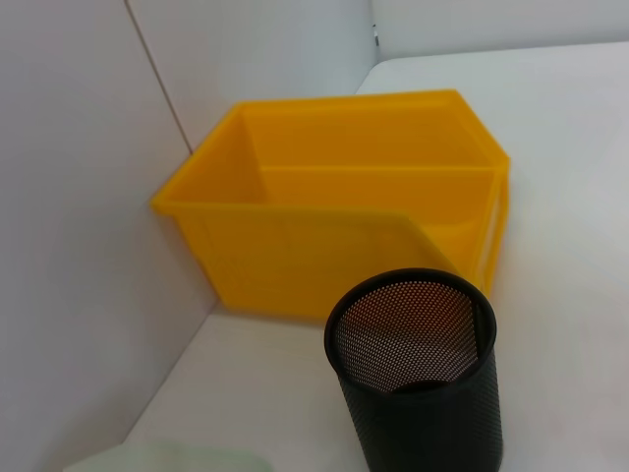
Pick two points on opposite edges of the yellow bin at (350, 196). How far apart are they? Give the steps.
True span ≈ 24.4 cm
Opposite edges: (175, 218), (507, 197)
Span in the image = sqrt((507 - 175)^2 + (218 - 197)^2) = 333 px
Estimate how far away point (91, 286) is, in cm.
38.0
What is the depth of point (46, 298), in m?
0.350
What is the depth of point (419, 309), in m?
0.335
